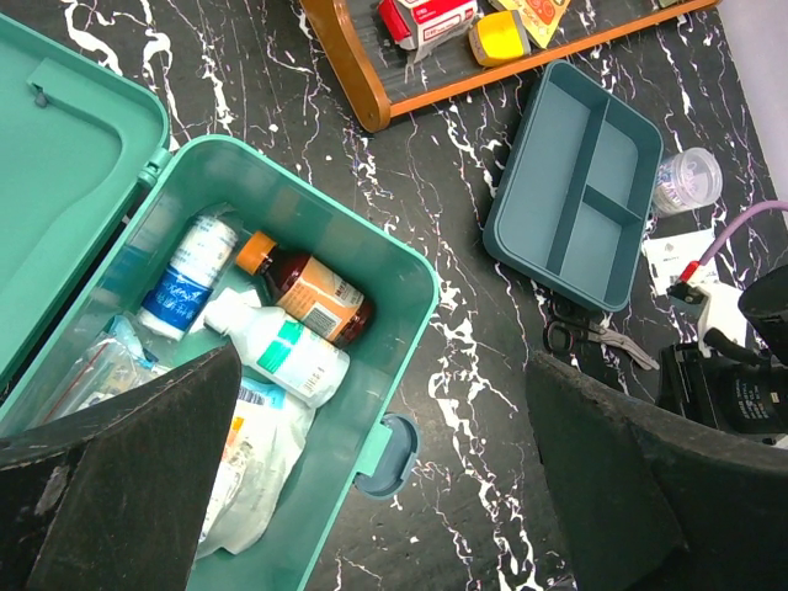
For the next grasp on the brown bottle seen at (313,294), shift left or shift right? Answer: Left.
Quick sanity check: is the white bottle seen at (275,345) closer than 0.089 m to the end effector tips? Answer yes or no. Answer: No.
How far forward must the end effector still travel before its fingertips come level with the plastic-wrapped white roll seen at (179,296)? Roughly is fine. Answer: About 0.12 m.
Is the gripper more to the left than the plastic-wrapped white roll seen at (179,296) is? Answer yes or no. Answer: No.
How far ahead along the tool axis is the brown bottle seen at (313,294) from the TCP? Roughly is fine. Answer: About 0.13 m.
